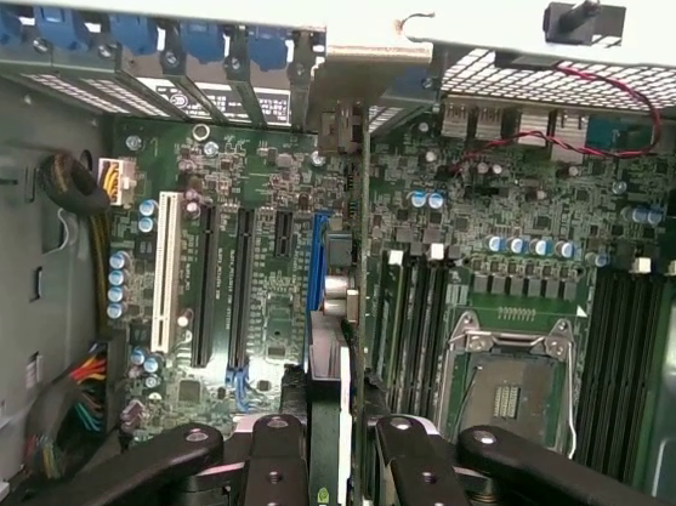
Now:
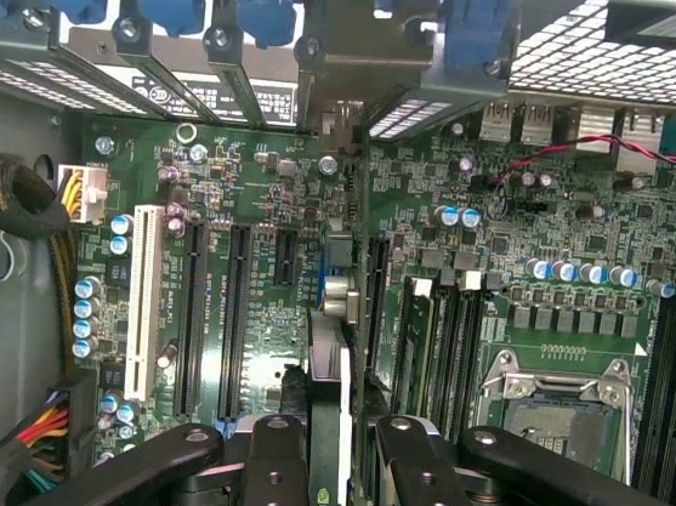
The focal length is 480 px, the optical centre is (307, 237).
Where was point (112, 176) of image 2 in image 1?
[139, 168]
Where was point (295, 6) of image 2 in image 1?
[287, 42]
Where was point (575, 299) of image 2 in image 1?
[526, 268]
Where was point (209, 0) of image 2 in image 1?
[227, 38]
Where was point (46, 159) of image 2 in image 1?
[87, 154]
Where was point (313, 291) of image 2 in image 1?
[306, 263]
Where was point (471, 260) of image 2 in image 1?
[437, 236]
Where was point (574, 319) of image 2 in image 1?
[524, 285]
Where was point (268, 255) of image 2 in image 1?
[269, 233]
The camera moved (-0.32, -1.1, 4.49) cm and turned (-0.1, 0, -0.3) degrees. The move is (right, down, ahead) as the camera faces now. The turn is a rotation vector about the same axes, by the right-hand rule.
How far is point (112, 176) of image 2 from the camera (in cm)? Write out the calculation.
Same point in image 1: (139, 168)
Lens distortion: small
With the camera's turn undone = (139, 168) rotated by (0.1, 0, 0.3) degrees = (139, 166)
Shift in x = 139 - 112 = 27 px
Pixels from centre = 139 - 307 = -168 px
Depth = (focal length · move right - pixels from centre · move ahead) / shift = (480 · (-0.32) - (-168) · 4.49) / 27 = (-153.6 - (-754.32)) / 27 = 600.72 / 27 = 22.2 cm
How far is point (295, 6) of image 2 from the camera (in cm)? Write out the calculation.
Same point in image 1: (287, 42)
Lens distortion: small
With the camera's turn undone = (287, 42) rotated by (0.1, 0, 0.3) degrees = (288, 41)
Shift in y = 41 - 6 = 35 px
Pixels from centre = 41 - 237 = -196 px
Depth = (focal length · move down - pixels from centre · move ahead) / shift = (480 · (-1.1) - (-196) · 4.49) / 35 = (-528 - (-880.04)) / 35 = 352.04 / 35 = 10.1 cm
